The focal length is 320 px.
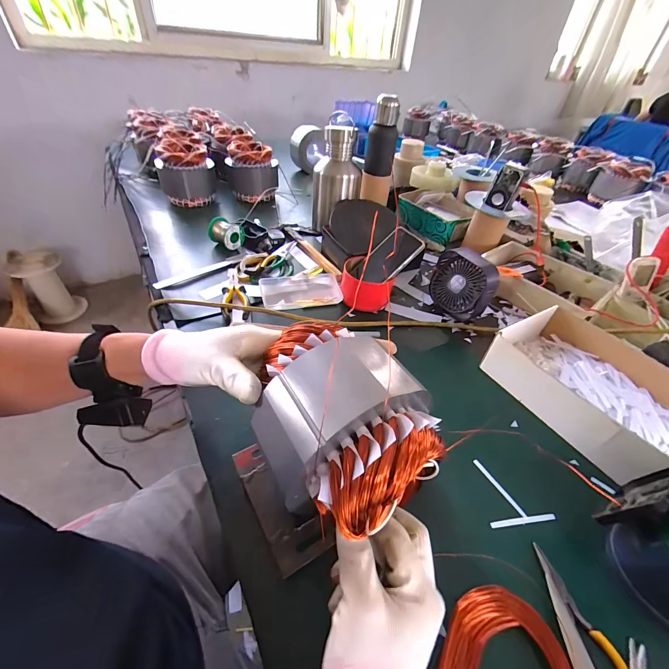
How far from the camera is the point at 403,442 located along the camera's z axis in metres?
0.230

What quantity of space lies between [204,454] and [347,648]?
27.2cm

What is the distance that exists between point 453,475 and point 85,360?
432 millimetres

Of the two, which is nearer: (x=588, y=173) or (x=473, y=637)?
(x=473, y=637)

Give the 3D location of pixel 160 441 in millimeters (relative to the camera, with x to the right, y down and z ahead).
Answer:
(-660, 403, 1211)

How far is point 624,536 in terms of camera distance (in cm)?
34.0

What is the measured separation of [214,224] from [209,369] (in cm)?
57.1

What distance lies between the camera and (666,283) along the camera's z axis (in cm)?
63.1

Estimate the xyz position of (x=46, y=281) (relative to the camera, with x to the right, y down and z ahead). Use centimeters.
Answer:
(-149.6, -27.4, 166.4)

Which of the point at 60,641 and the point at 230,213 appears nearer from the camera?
the point at 60,641

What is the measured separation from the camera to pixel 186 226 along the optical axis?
2.768 feet

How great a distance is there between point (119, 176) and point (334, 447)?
1244 millimetres

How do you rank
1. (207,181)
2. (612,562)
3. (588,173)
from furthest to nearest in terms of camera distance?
(588,173), (207,181), (612,562)

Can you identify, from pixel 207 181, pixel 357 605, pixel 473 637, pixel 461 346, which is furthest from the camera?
pixel 207 181

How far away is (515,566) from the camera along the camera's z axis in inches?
12.89

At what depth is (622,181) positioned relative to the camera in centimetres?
116.7

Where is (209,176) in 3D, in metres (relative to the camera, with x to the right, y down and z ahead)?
(-0.363, -0.459, 0.928)

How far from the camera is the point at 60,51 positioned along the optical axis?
1358mm

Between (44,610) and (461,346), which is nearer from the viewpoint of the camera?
(44,610)

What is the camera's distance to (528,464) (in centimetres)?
42.3

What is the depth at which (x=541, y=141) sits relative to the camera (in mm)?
1468

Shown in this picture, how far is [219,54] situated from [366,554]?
2.085 meters

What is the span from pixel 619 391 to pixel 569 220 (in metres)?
0.890
